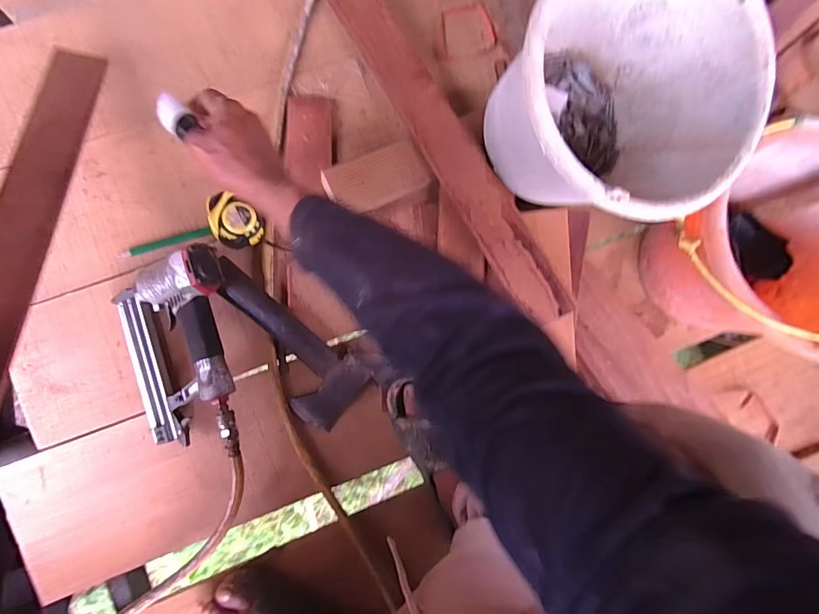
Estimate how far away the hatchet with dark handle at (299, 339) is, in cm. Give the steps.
Edges: (219, 270), (374, 383)
True size ~ 26.4 cm
Apparent size = sqrt((374 - 219)**2 + (383 - 270)**2) = 192 px
Focal length ~ 430 px
Distance = focal length * true size / apparent size = 430 * 26.4 / 192 = 59.1 cm
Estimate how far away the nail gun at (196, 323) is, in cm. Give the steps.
Edges: (141, 273), (188, 444)
True size ~ 22.9 cm
Apparent size = sqrt((188 - 141)**2 + (444 - 273)**2) = 177 px
Distance = focal length * true size / apparent size = 430 * 22.9 / 177 = 55.6 cm
